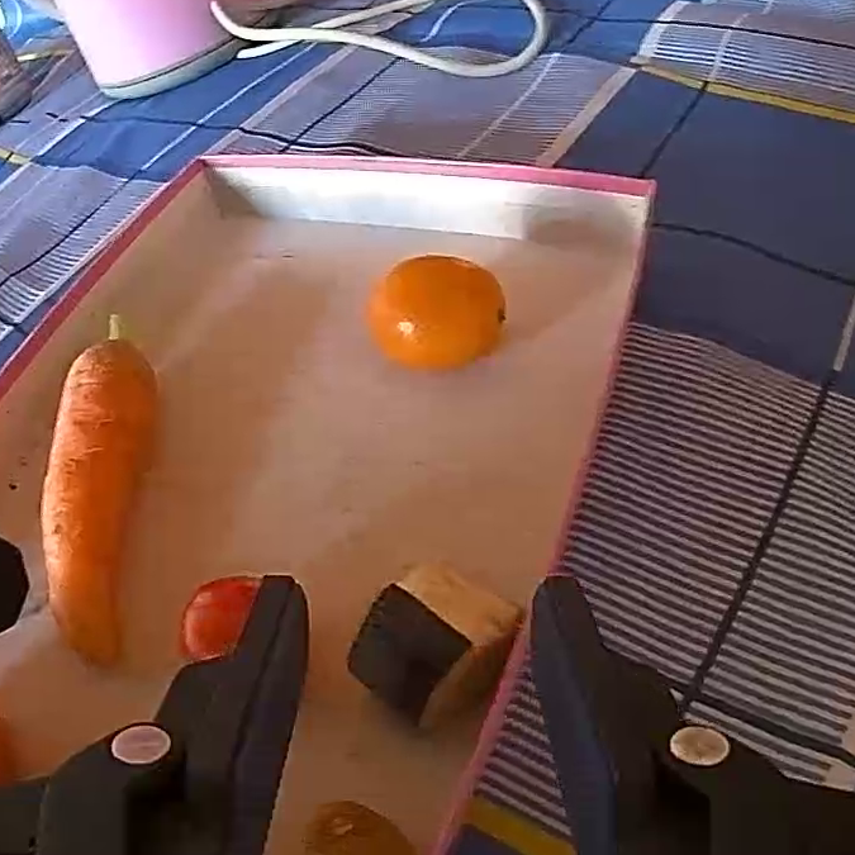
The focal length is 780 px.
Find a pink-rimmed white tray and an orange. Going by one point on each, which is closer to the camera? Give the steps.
Pink-rimmed white tray: at (423, 196), depth ≈ 27.6 cm
Orange: at (438, 310), depth ≈ 21.8 cm
Compare the depths: 21.8 < 27.6
Closer to the camera: orange
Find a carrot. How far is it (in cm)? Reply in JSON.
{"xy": [94, 481], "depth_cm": 20.3}
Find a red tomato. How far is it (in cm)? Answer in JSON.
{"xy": [217, 614], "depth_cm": 16.7}
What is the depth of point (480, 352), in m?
0.22
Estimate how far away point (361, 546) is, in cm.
19.9
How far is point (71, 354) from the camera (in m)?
0.26
